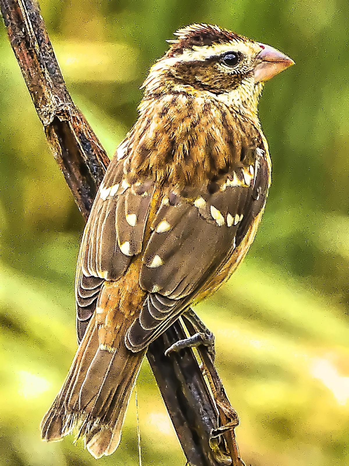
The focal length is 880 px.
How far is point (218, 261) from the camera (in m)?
0.323
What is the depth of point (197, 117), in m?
0.343
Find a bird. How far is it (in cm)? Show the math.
Location: (165, 219)
Opposite edges: (80, 434), (239, 36)
Apparent size = sqrt((239 - 80)^2 + (434 - 36)^2) = 429 px
Actual size: about 16.0 cm
Depth = focal length * actual size / apparent size = 880 * 16.0 / 429 = 32.8 cm
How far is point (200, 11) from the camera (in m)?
0.445
